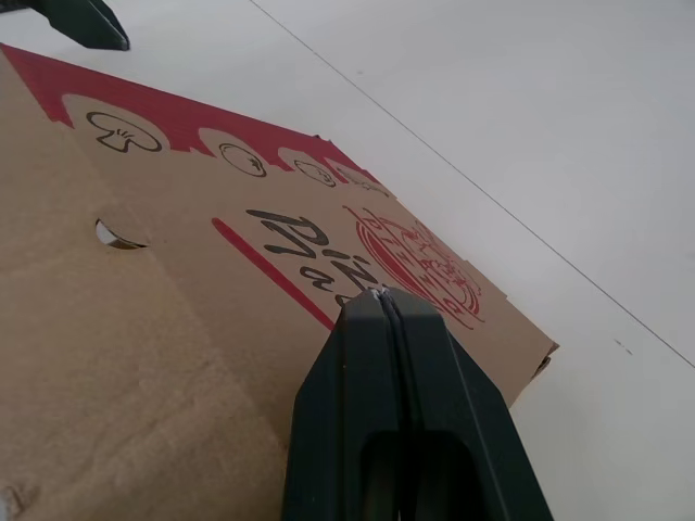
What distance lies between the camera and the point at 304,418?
0.060 m

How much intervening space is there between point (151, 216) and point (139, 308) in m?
0.026

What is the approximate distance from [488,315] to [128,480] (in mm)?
181

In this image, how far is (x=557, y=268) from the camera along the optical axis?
0.290 m

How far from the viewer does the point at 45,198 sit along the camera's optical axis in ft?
0.299

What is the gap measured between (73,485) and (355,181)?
23.7 centimetres

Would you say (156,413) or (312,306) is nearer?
(156,413)

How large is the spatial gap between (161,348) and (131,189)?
0.152 ft

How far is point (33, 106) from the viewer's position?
10.7cm

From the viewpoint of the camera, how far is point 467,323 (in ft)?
0.585

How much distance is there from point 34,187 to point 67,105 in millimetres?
38

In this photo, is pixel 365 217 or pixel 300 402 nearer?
pixel 300 402

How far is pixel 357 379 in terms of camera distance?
6.3 centimetres

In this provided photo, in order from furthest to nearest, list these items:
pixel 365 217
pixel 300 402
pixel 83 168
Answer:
1. pixel 365 217
2. pixel 83 168
3. pixel 300 402

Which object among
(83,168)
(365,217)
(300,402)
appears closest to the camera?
(300,402)

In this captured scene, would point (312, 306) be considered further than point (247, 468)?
Yes

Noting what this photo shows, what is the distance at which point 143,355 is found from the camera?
7.5cm

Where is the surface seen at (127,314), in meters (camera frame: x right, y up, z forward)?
(-0.042, -0.010, 0.080)

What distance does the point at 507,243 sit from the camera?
298 mm

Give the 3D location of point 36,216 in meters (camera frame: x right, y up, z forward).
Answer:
(-0.066, 0.010, 0.089)

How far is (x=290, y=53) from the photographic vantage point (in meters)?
0.416

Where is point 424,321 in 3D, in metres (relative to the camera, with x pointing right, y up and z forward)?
(0.013, -0.010, 0.074)

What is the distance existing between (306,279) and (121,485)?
69 millimetres
